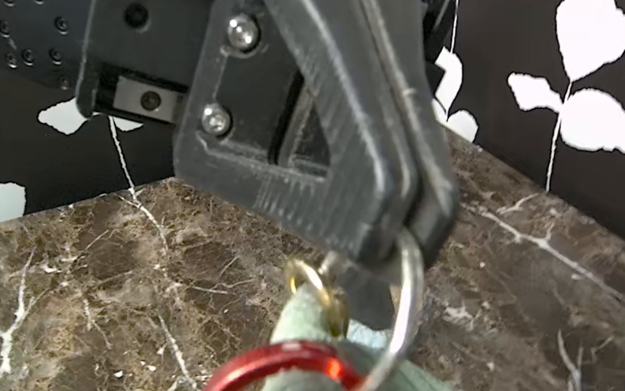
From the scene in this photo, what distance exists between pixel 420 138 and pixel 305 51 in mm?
27

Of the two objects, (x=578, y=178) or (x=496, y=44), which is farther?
(x=496, y=44)

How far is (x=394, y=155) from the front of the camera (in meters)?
0.077

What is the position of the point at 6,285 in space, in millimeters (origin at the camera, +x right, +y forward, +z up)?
(-354, 593, -96)

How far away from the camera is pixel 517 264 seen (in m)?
0.612

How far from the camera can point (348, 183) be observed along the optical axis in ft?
0.264

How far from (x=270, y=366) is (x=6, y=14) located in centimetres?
16.8

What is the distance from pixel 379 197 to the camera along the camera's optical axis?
2.94 inches

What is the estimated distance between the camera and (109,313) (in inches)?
21.85

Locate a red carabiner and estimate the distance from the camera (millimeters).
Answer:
[251, 366], 98 millimeters

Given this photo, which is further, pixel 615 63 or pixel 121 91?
pixel 615 63

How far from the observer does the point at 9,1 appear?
0.187m

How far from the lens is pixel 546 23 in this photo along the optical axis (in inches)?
26.70

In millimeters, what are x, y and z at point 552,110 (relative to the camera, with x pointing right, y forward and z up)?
(307, 704, 104)

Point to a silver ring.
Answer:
(408, 322)

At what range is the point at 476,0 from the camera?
2.552 feet

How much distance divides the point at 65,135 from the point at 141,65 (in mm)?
668

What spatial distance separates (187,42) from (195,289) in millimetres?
479

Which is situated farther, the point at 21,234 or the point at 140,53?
the point at 21,234

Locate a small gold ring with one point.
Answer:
(310, 278)
